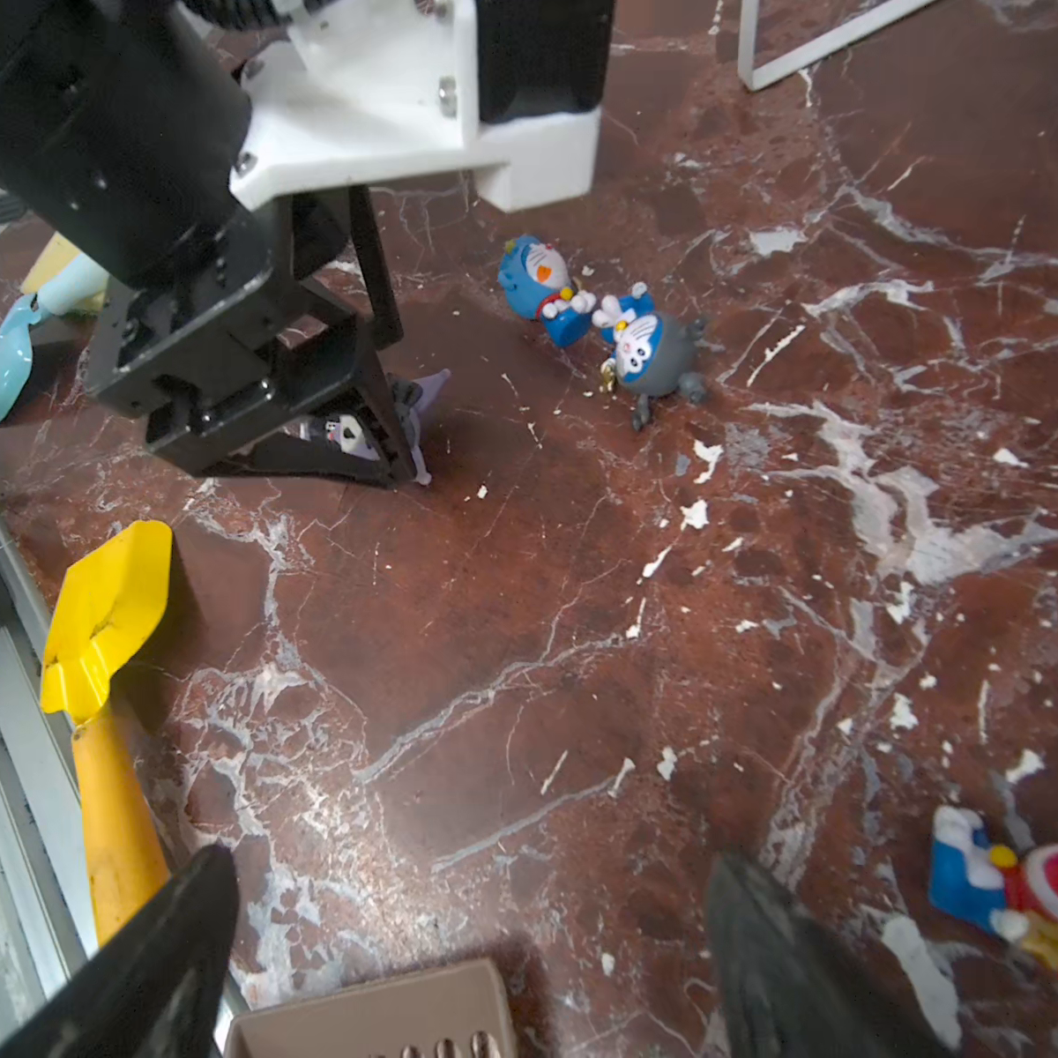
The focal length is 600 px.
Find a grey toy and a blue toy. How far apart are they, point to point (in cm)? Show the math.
Grey toy: at (651, 365), depth ≈ 22.0 cm
Blue toy: at (533, 277), depth ≈ 25.2 cm
Offset across the image ≈ 5.9 cm
Depth offset = 25.2 − 22.0 = 3.2 cm
Distance = √(offset across the image² + depth offset²) = √(5.9² + 3.2²) = 6.7 cm
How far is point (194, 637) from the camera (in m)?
0.267
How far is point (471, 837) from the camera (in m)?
0.197
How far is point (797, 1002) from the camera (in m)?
0.068
